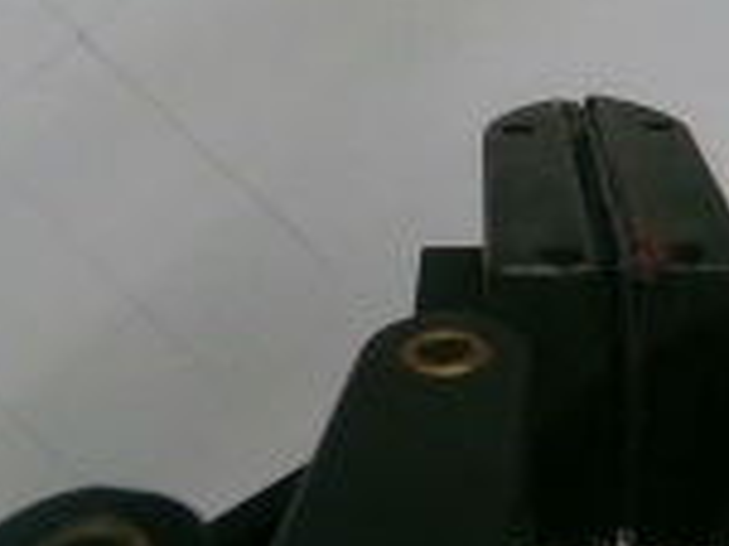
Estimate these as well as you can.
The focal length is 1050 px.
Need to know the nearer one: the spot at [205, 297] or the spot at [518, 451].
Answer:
The spot at [518, 451].
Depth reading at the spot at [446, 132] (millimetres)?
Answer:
Roughly 220 mm.
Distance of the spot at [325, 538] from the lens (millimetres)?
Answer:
Roughly 63 mm.
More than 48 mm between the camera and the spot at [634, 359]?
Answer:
Yes.
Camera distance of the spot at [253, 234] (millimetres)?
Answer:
Roughly 214 mm.
